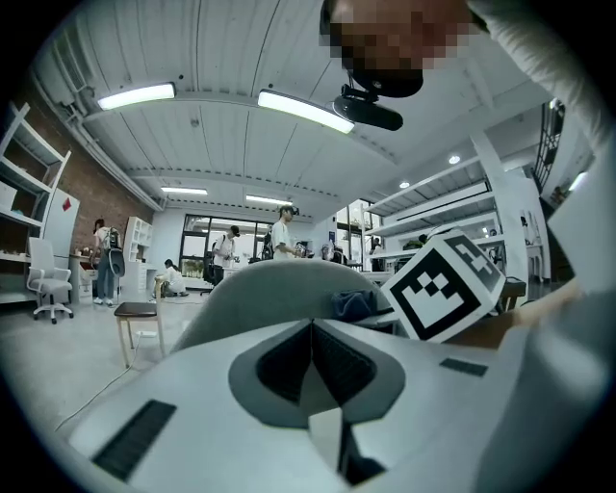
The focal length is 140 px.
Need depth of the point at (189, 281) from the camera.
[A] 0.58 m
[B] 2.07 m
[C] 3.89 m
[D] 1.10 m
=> [C]
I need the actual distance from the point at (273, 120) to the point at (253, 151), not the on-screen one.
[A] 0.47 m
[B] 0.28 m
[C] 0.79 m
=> [C]
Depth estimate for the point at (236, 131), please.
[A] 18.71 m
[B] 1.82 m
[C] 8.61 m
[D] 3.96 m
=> [B]
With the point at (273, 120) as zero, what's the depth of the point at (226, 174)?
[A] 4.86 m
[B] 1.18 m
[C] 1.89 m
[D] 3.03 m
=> [B]
